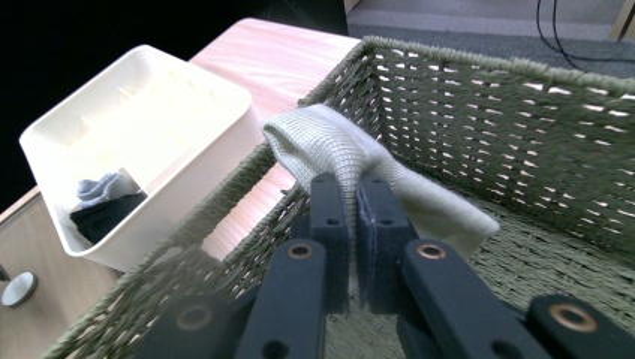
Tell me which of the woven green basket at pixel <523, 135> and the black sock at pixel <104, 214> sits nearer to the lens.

the woven green basket

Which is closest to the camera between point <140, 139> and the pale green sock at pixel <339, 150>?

the pale green sock at pixel <339, 150>

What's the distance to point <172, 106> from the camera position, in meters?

0.418 m

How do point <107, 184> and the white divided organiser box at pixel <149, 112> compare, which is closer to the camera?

point <107, 184>

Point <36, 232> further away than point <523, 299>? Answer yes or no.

yes

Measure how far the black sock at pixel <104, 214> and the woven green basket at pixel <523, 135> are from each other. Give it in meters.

0.316 m

